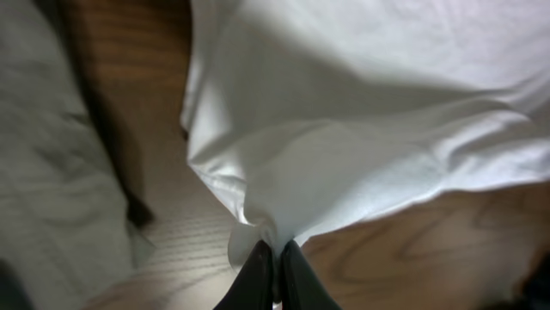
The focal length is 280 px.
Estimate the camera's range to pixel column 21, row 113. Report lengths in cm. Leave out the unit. 15.1
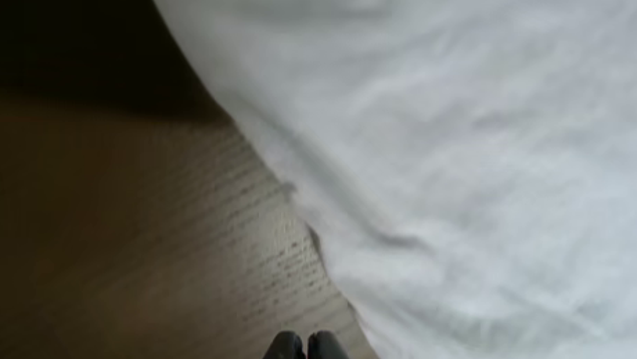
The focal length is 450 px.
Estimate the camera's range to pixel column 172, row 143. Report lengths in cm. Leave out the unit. 13.9
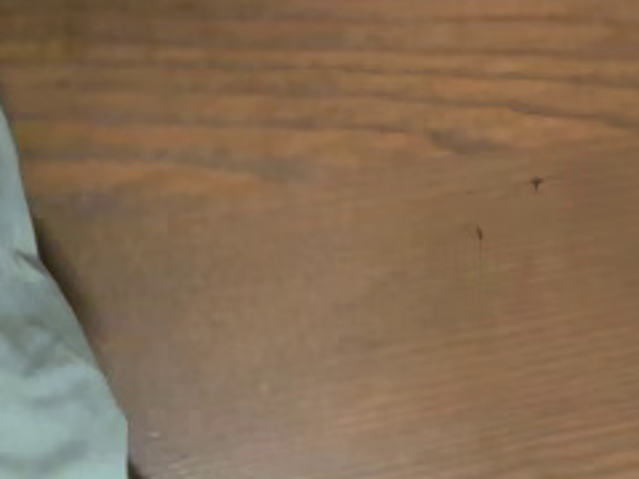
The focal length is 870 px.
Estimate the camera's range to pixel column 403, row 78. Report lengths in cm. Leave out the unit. 38.3
